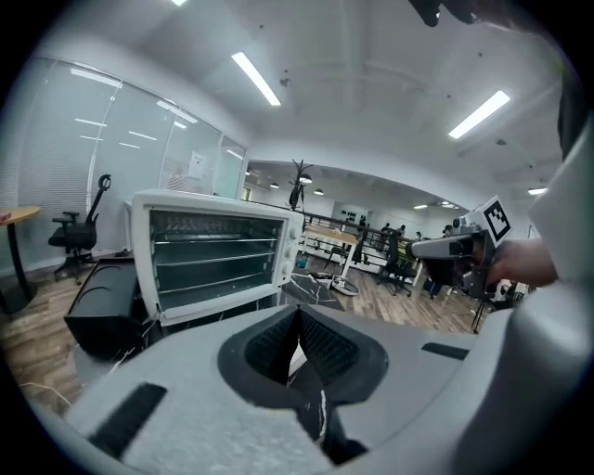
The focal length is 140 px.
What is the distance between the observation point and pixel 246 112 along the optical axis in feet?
9.103

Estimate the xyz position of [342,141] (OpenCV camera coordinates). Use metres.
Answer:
(1.063, -2.223, 2.817)

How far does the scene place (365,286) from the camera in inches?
88.85

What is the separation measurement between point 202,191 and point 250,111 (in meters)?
2.474

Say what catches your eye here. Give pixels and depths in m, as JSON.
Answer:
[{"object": "oven", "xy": [214, 256], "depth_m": 0.298}]

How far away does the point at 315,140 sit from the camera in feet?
9.833

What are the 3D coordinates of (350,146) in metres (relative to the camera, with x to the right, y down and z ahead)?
(1.240, -2.084, 2.778)

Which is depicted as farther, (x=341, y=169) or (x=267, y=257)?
(x=341, y=169)

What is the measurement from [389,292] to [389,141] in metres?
3.226

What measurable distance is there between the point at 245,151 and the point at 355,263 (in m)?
4.045

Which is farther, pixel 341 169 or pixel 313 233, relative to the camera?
pixel 341 169

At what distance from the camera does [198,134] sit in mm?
1977

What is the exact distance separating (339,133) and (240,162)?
2586 mm

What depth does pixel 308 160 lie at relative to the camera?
122.13 inches

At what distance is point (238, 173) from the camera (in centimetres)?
340.9

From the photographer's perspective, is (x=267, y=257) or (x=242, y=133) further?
(x=242, y=133)

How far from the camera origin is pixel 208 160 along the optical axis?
2.429 m

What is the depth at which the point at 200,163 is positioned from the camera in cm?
228.1
